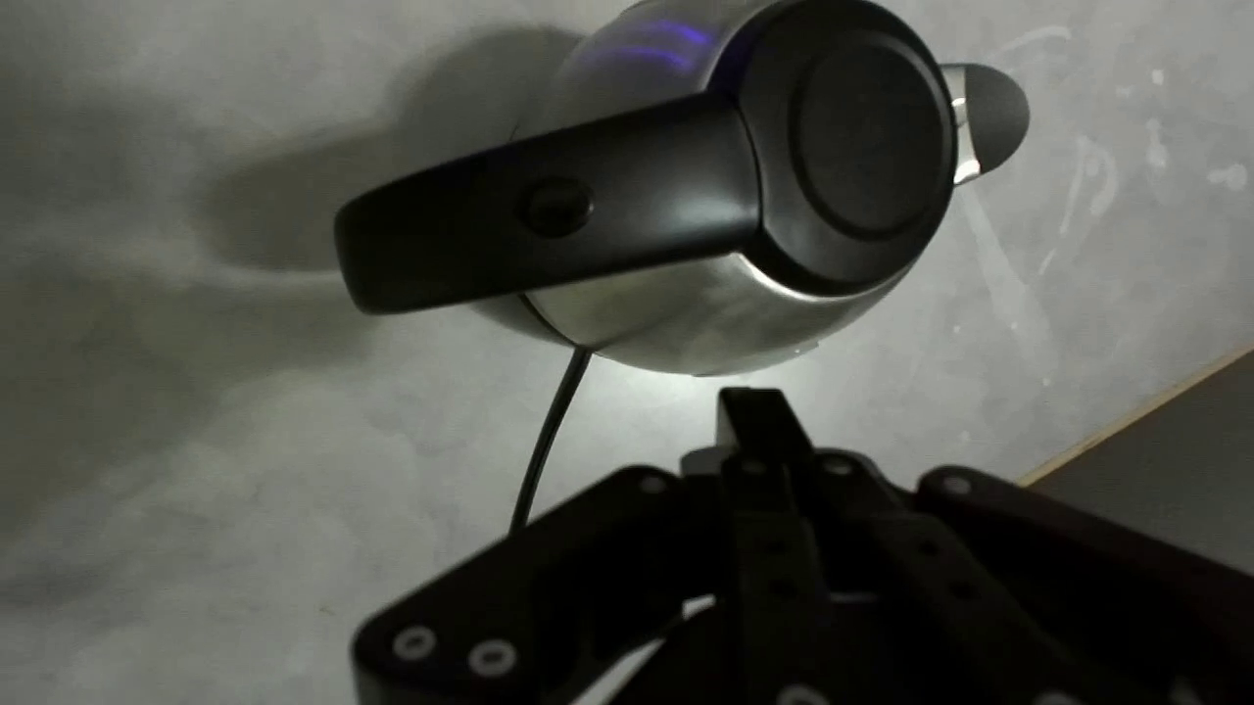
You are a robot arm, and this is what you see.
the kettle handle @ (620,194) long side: 118 mm
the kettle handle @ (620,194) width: 36 mm
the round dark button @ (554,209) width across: 18 mm
